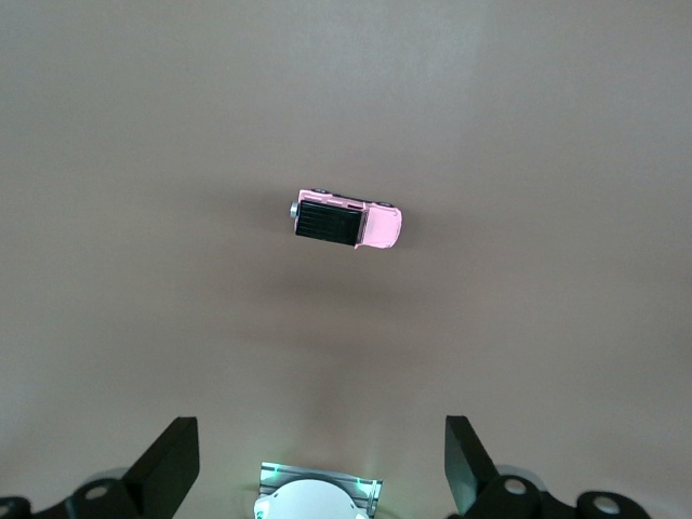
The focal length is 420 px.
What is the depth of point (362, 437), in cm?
63.3
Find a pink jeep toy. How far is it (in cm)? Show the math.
Pixel: (328, 216)
Opposite edges: (291, 208), (399, 230)
Size in pixels = sqrt((399 - 291)^2 + (230 - 208)^2) = 110 px
Real size ≈ 12.9 cm
Depth = focal length * real size / size in pixels = 420 * 12.9 / 110 = 49.3 cm
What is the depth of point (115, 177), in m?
0.507
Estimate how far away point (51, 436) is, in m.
0.651
